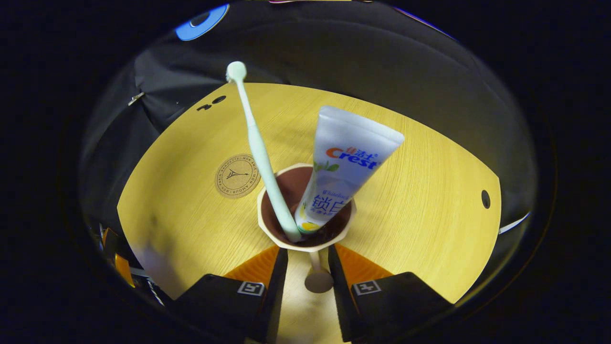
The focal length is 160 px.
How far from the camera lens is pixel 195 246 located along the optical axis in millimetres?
167

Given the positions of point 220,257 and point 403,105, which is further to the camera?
point 403,105

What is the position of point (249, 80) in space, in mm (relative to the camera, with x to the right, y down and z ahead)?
(-203, -389, 426)

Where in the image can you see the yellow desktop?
[406,229]

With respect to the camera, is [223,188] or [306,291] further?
[223,188]

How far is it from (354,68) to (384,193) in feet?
0.958

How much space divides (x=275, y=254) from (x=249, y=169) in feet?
0.540

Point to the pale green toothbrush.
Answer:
(260, 153)

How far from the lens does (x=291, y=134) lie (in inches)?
10.84

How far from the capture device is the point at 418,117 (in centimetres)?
28.0

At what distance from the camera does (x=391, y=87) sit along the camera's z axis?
0.244 meters

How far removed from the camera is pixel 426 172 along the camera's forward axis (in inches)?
8.61

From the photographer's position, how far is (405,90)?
22.7 cm

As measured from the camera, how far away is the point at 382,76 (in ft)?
0.746

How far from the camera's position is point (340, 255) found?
0.113 metres

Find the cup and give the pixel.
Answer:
(305, 246)

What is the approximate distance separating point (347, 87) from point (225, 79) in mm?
484

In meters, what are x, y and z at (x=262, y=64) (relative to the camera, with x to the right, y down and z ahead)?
(-0.124, -0.362, 0.313)

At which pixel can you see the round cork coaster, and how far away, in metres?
(237, 176), 0.231 metres

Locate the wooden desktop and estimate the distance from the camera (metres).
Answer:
(429, 215), 0.177 metres

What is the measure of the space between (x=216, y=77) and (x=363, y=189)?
673 millimetres
